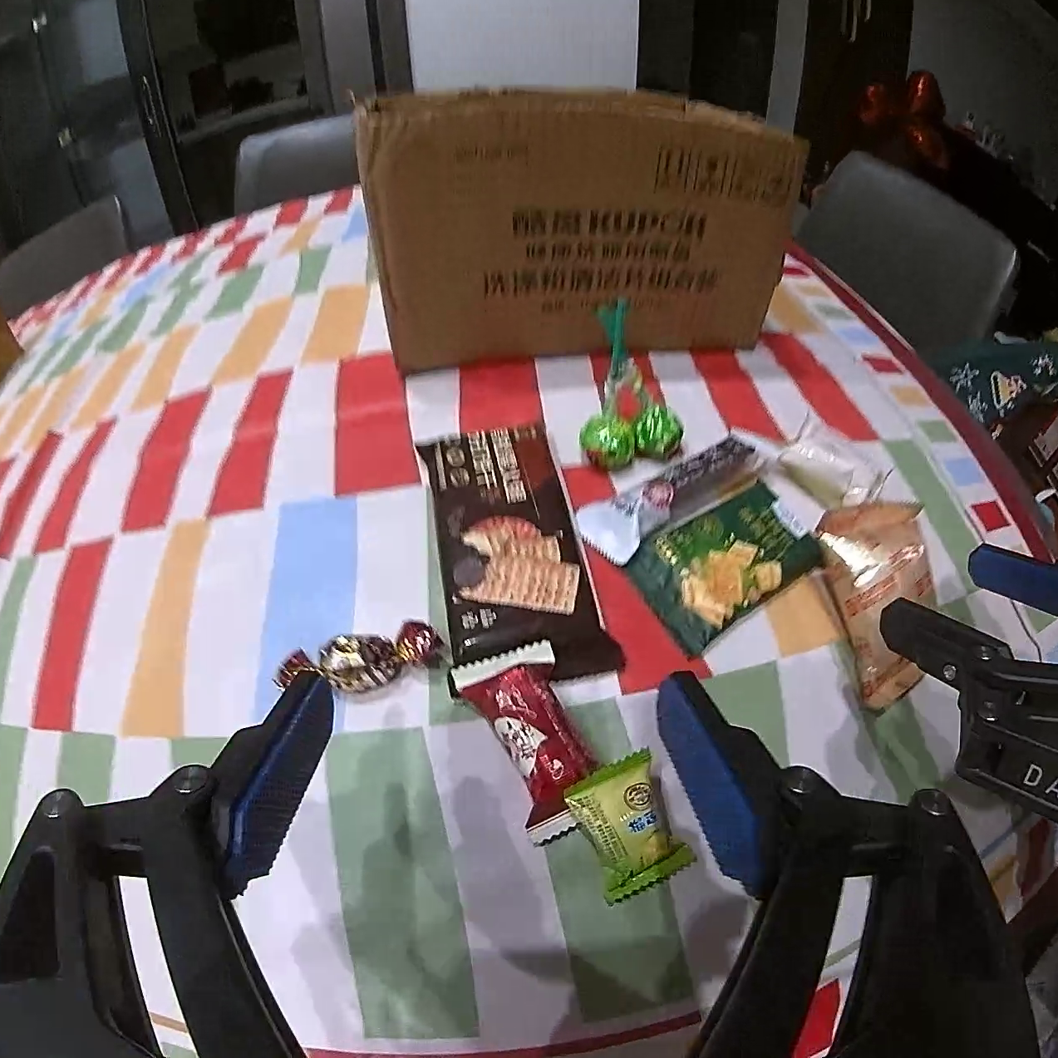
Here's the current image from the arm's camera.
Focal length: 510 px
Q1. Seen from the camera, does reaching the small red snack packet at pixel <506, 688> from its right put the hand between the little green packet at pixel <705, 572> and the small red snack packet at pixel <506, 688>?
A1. yes

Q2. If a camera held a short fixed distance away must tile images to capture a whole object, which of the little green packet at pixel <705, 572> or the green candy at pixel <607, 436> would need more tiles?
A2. the little green packet

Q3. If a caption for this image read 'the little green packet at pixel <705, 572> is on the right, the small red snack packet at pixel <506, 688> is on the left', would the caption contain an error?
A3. no

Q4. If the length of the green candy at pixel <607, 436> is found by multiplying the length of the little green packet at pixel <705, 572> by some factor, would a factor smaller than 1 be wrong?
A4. no

